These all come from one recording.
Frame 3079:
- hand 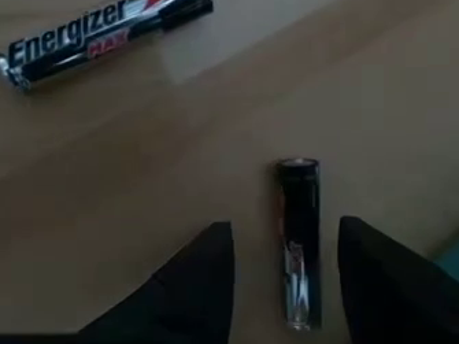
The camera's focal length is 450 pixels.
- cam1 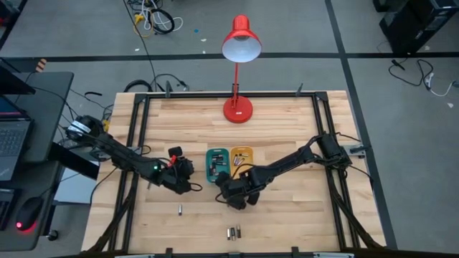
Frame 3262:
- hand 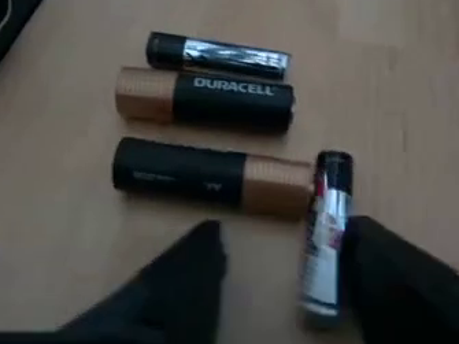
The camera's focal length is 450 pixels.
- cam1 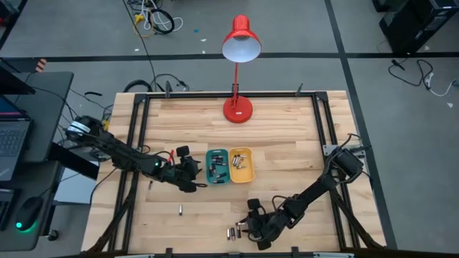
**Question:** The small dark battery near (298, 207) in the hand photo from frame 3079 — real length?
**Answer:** 0.04 meters, roughly.

